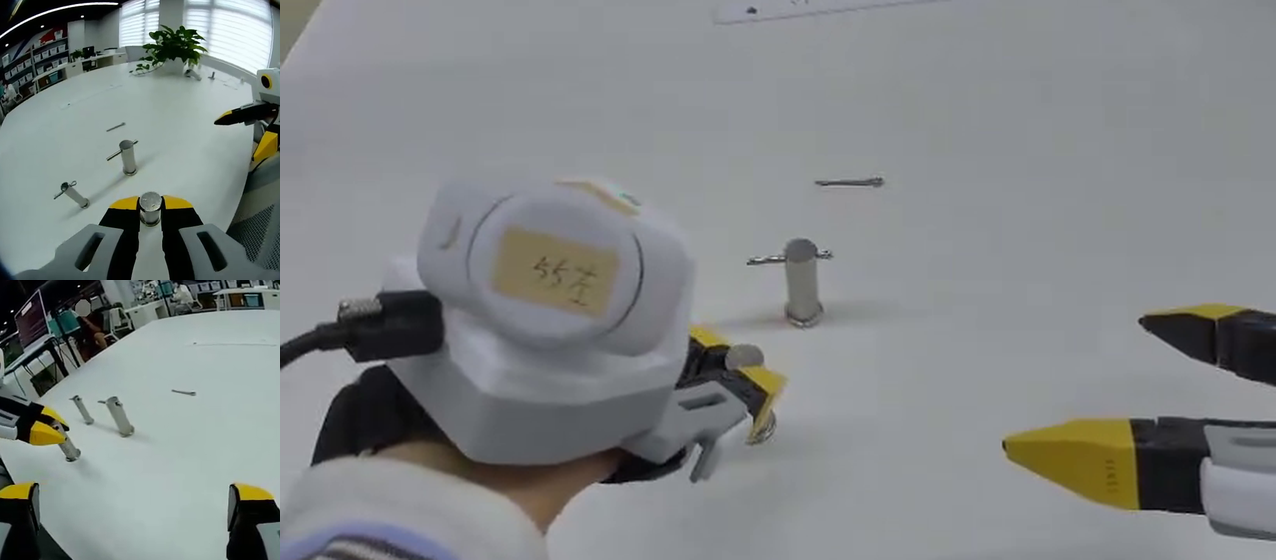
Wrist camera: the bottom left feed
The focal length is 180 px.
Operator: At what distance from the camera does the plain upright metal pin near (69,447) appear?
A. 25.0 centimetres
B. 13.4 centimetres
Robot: A
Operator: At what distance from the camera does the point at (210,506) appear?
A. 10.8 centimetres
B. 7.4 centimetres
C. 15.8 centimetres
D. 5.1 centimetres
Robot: C
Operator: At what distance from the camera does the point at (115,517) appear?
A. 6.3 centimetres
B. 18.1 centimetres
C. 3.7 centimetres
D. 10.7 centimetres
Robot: B
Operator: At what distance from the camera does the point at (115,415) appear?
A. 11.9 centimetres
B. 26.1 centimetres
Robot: B
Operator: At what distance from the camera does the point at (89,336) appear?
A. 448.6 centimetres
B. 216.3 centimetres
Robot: B
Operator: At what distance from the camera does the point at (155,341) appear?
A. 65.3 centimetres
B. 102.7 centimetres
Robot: A
